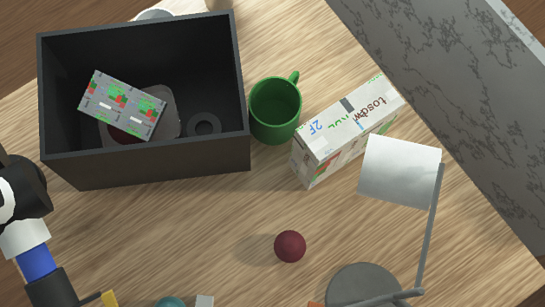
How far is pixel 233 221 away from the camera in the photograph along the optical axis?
1097 mm

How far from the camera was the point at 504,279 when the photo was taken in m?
1.09

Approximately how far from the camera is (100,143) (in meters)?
1.12

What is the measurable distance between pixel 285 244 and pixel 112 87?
0.37m

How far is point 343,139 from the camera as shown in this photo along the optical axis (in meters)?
0.93

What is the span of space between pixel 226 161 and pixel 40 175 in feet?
1.06

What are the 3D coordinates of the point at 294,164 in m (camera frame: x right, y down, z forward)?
(0.036, 0.018, 1.082)

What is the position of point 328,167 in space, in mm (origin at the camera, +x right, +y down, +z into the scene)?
(89, 23, 1032)

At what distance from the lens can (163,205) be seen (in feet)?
3.61

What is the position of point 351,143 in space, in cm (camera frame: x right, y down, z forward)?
(11.6, -1.5, 95.6)

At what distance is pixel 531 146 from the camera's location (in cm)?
117.2

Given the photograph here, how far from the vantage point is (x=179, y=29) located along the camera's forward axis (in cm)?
98.3

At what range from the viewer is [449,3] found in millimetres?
1121

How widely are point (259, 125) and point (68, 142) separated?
314 mm

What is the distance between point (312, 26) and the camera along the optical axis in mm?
1195
